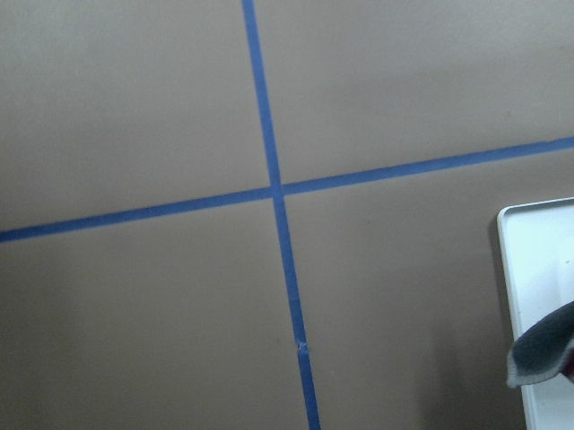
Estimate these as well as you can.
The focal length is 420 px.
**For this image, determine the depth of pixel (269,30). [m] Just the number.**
0.365

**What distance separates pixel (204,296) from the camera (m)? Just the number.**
0.362

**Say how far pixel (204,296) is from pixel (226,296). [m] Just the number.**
0.020

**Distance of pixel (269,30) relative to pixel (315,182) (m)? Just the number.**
0.139

